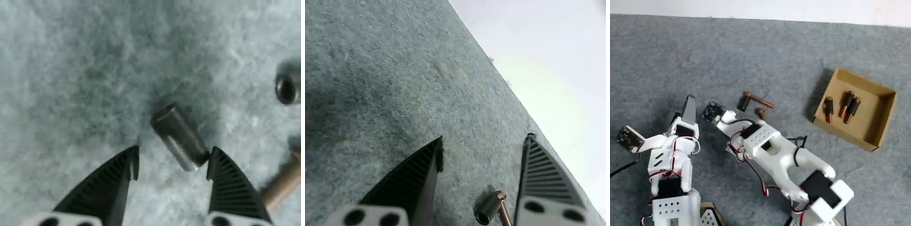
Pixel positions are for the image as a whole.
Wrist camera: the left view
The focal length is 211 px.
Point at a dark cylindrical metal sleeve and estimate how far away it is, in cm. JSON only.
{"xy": [179, 136], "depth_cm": 11.4}
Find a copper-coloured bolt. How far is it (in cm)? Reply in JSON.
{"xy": [282, 186], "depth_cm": 13.3}
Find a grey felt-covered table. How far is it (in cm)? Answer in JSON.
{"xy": [71, 70], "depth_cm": 11.8}
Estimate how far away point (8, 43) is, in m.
0.115
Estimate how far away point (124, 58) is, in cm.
11.9
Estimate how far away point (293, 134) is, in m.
0.131
